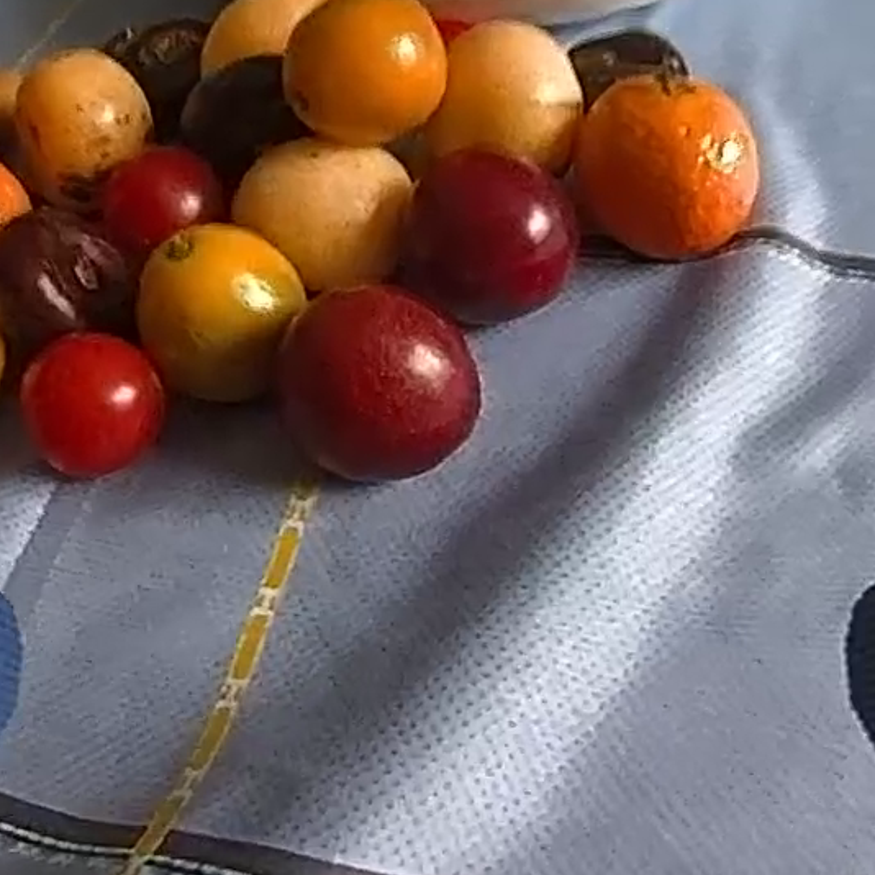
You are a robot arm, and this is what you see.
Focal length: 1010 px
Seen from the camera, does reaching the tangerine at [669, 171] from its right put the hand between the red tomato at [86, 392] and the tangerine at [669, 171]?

no

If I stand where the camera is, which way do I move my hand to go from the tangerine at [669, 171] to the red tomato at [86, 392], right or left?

left

